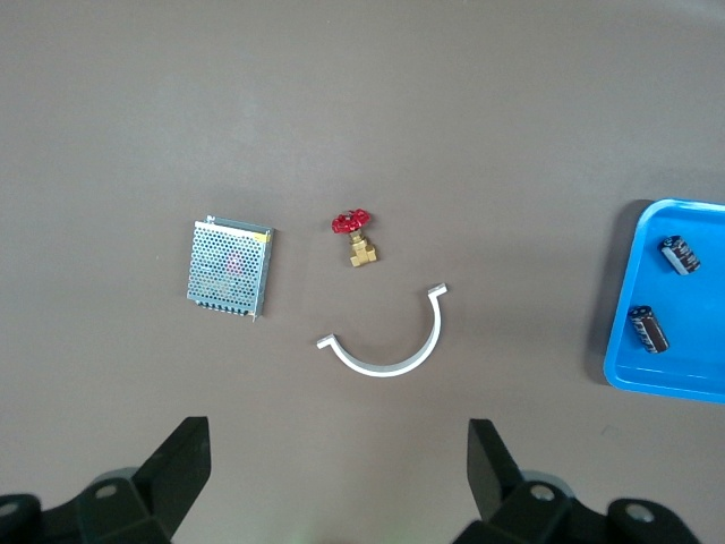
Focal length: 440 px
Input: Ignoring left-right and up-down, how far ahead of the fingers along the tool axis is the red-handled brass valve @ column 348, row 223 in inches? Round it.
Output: 17 inches
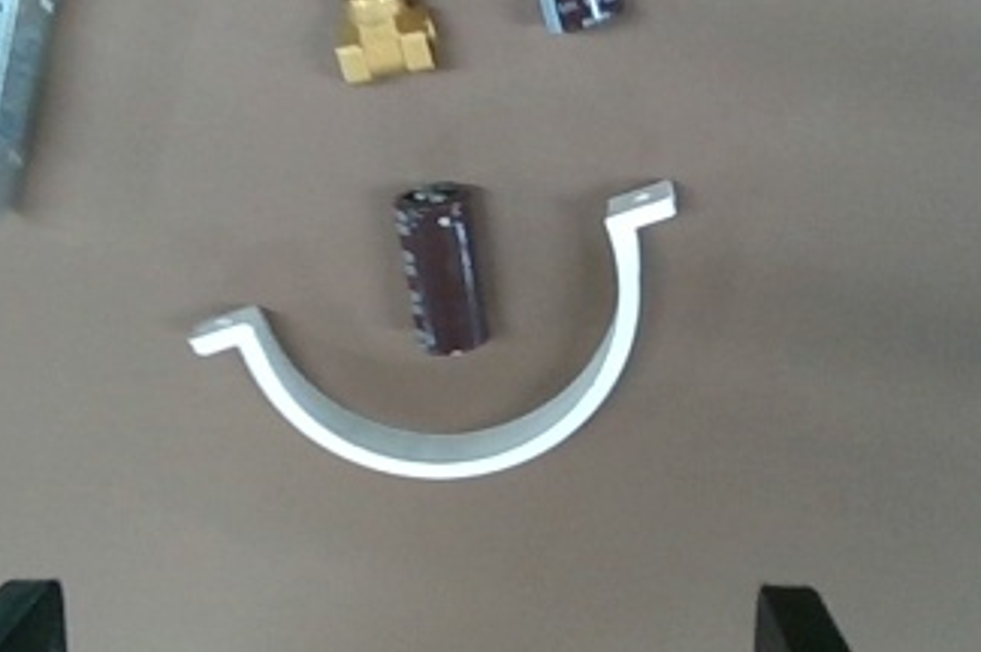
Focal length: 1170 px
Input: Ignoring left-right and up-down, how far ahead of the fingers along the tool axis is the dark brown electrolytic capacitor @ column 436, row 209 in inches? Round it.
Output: 11 inches
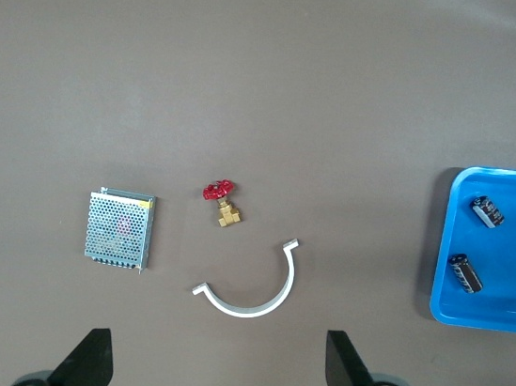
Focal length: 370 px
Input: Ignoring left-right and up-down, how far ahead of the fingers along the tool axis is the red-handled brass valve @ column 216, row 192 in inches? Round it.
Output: 17 inches
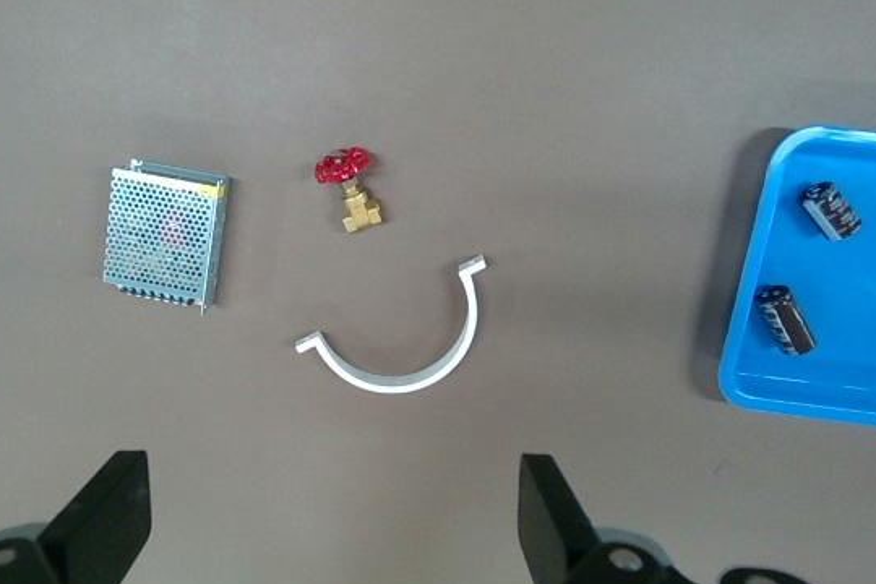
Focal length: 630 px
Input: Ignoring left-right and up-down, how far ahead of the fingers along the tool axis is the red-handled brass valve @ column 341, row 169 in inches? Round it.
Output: 16 inches
